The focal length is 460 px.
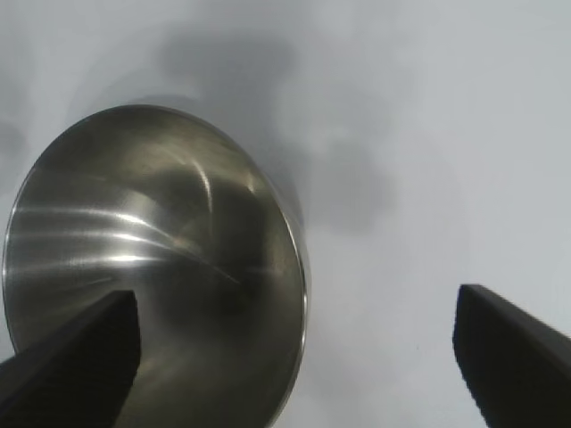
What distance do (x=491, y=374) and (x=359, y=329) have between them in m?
0.191

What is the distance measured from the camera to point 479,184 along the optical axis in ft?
0.899

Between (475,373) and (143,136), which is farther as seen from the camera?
(143,136)

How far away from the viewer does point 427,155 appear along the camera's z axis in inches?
11.16

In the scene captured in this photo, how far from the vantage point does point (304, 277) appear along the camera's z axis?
20.6 centimetres

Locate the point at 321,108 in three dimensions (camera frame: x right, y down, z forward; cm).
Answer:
(2.2, -6.4, 30.5)

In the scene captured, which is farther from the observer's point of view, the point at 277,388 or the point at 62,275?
the point at 62,275

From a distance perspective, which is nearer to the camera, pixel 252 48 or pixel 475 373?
pixel 475 373

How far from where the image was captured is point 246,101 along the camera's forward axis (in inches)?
12.62

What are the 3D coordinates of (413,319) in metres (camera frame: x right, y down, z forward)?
(0.076, 0.071, 0.281)

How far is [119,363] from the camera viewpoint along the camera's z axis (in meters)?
0.109

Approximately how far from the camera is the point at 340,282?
295 millimetres

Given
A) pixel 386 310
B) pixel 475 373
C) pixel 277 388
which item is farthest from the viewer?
pixel 386 310

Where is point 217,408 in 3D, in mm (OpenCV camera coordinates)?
(-41, 117, 263)

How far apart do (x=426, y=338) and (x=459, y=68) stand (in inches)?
6.51

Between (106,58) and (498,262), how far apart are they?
0.314 meters

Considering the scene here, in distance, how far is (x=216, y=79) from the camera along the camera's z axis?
12.93 inches

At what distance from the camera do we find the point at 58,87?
369mm

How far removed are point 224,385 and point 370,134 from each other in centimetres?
18.1

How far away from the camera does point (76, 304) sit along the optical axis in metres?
0.297

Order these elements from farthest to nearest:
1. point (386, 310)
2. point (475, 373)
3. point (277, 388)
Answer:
point (386, 310)
point (277, 388)
point (475, 373)

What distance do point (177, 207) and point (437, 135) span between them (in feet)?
0.588

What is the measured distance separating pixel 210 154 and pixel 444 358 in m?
0.189
